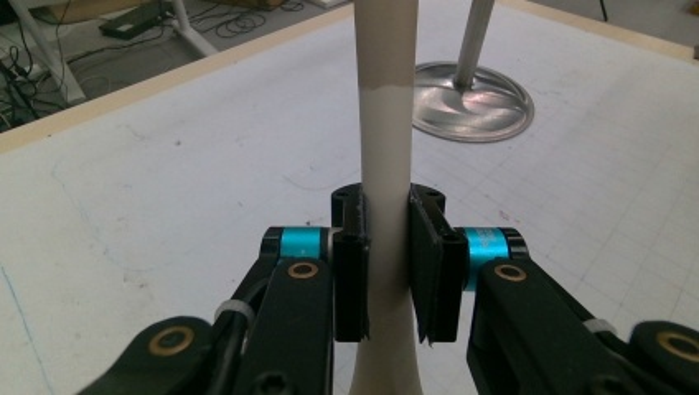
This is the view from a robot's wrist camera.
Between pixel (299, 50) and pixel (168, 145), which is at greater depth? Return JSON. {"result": "pixel (299, 50)"}
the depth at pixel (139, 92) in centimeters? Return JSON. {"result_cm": 38}
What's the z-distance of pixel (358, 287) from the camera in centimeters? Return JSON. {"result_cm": 8}
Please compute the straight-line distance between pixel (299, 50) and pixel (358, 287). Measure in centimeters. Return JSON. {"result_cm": 42}
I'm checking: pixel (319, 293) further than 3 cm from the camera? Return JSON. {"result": true}
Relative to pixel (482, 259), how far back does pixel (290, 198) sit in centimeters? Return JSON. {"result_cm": 20}
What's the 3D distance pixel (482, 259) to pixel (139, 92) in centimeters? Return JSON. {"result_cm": 41}
